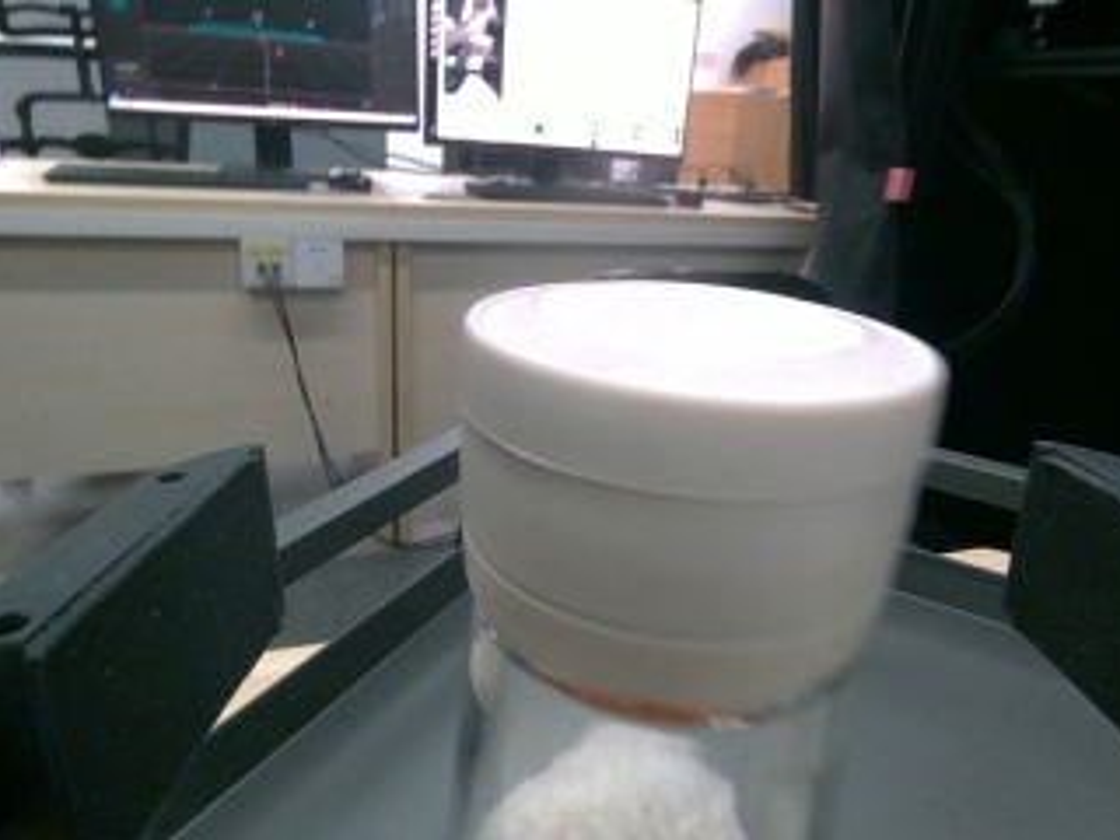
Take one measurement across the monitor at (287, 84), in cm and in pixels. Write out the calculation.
Actual span: about 61.5 cm
Endpoints: (106, 84), (418, 84)
Span in the image = 418 - 106 = 312 px
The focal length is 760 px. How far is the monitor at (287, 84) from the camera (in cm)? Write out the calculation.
Distance from the camera = focal length * actual span / span in the image = 760 * 61.5 / 312 = 149.8 cm
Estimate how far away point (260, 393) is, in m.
1.455
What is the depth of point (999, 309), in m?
1.324
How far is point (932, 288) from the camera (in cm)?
140.2
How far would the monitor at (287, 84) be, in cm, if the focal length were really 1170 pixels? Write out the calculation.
Distance from the camera = focal length * actual span / span in the image = 1170 * 61.5 / 312 = 230.6 cm
